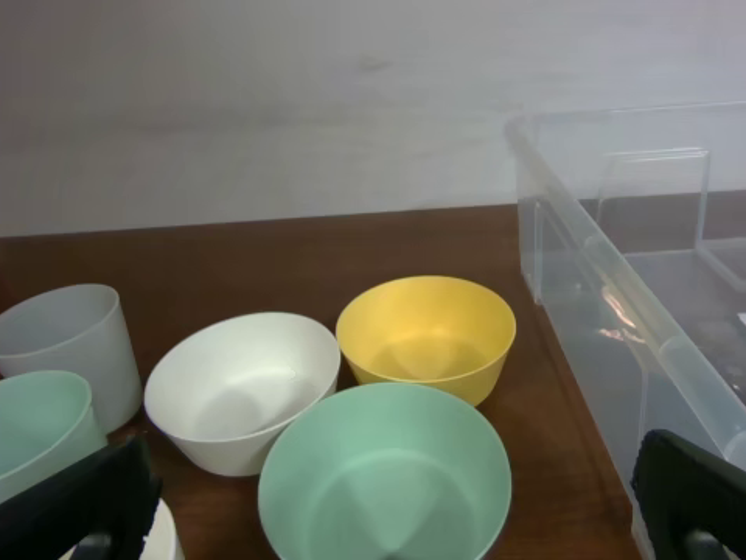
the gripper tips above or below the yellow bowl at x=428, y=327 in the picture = below
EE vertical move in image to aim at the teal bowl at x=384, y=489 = down
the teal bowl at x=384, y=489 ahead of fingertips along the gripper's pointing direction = 0.130 m
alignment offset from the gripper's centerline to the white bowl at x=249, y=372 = 0.110 m to the left, 0.148 m down
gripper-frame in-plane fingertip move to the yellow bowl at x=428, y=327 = 0.021 m to the right, 0.135 m down
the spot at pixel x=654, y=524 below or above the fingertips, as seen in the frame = below
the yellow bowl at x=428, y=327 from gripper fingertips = 0.303 m
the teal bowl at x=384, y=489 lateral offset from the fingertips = 0.009 m to the left
